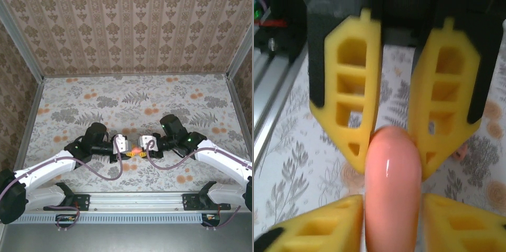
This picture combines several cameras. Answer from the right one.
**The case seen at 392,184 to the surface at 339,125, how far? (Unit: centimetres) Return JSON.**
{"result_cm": 3.2}

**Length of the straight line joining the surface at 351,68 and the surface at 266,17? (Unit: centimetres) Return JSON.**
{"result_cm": 37.0}

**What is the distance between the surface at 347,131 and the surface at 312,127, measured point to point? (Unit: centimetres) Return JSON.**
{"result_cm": 20.6}

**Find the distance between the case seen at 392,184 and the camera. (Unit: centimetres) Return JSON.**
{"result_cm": 7.1}

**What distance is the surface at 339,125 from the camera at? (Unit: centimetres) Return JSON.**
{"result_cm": 8.4}

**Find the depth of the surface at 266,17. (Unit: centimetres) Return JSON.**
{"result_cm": 35.4}

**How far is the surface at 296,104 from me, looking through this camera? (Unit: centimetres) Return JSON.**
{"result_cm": 28.7}

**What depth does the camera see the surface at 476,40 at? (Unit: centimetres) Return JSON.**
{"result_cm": 7.1}

